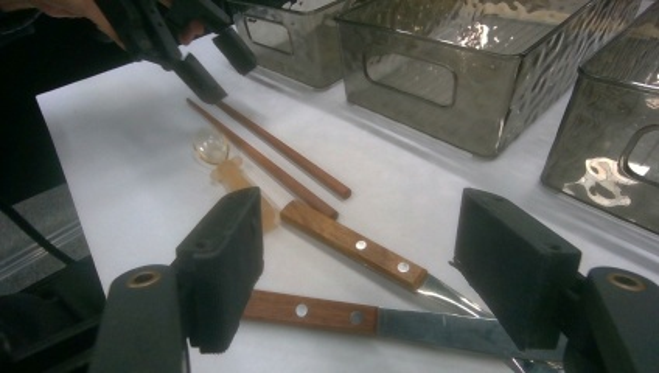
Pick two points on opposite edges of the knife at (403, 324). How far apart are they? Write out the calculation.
Actual span ≈ 1.2 cm
Edge pixels: (401, 339), (405, 311)
Span in pixels = √((405 − 401)² + (339 − 311)²) = 28 px
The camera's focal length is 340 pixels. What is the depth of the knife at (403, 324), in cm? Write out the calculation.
Depth = focal length × actual span ÷ span in pixels = 340 × 1.2 ÷ 28 = 14.6 cm
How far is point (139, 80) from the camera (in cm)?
42.9
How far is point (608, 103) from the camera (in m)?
0.161
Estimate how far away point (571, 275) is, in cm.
6.8
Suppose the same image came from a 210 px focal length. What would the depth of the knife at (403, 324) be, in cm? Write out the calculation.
Depth = focal length × actual span ÷ span in pixels = 210 × 1.2 ÷ 28 = 9.0 cm
